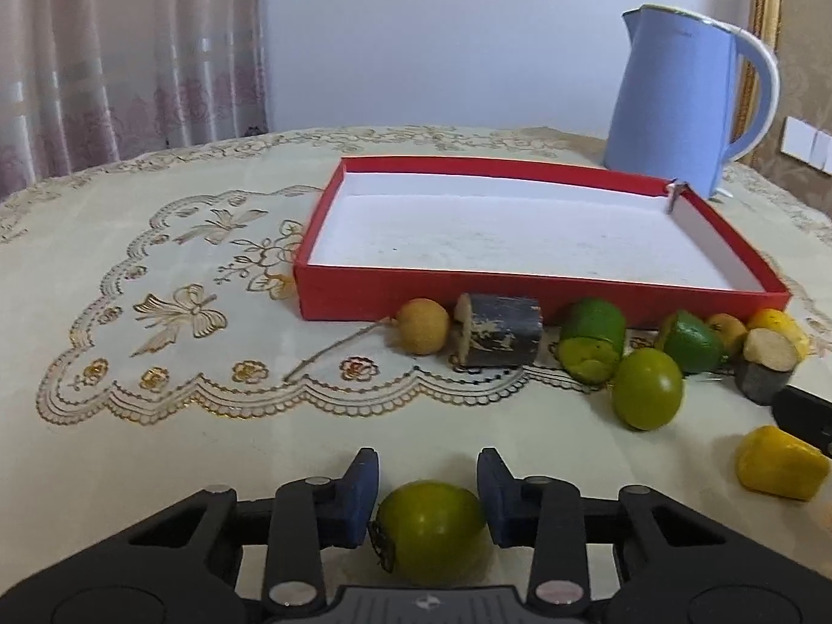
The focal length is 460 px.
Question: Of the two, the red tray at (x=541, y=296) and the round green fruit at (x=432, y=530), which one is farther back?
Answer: Out of the red tray at (x=541, y=296) and the round green fruit at (x=432, y=530), the one further from the camera is the red tray.

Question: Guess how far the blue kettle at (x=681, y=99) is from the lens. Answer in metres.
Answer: The blue kettle at (x=681, y=99) is at a depth of 0.393 m.

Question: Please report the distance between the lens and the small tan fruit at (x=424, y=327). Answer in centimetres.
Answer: Looking through the camera, the small tan fruit at (x=424, y=327) is about 20.9 cm away.

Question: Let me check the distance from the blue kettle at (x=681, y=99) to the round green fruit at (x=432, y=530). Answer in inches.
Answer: The direct distance between the blue kettle at (x=681, y=99) and the round green fruit at (x=432, y=530) works out to 20.2 in.

